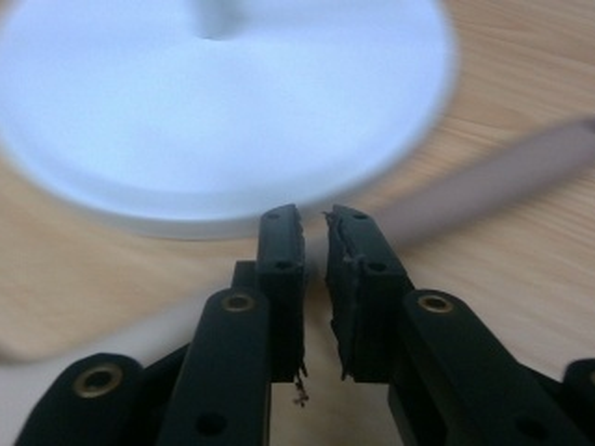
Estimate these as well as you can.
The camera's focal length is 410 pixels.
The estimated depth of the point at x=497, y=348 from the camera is 62 millimeters.
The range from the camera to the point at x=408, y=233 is 139 millimeters.
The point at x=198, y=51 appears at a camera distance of 177 millimeters.
